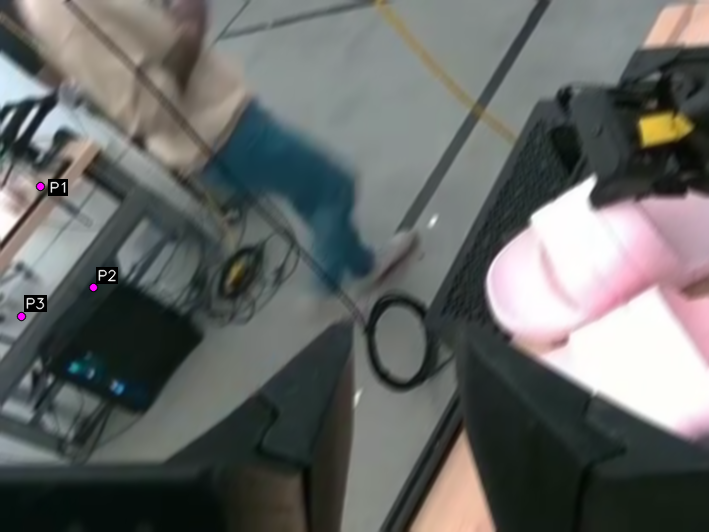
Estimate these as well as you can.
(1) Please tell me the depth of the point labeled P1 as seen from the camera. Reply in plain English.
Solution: From where the picture was taken, the point labeled P1 is about 7.6 ft away.
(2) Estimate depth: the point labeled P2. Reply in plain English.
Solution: The point labeled P2 is at a depth of 7.8 ft.
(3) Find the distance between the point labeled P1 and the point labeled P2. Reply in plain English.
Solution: The point labeled P2 lies at a distance from the point labeled P1 of about 1.6 ft.
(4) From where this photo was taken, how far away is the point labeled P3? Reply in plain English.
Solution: The depth of the point labeled P3 is 8.4 ft.
